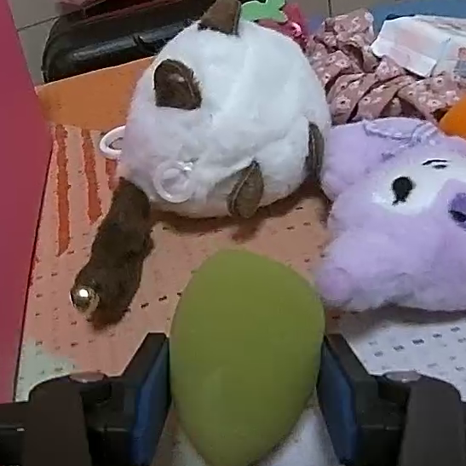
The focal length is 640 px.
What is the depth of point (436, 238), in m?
0.174
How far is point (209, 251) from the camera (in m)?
0.237
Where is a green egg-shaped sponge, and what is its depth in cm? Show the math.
Pixel: (248, 326)
Endpoints: (169, 341), (313, 389)
Size in pixels = √((313 − 169)² + (389 − 341)²) = 152 px
True size ≈ 3.5 cm
Distance = focal length × true size / size in pixels = 640 × 3.5 / 152 = 14.7 cm
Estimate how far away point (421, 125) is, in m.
0.228
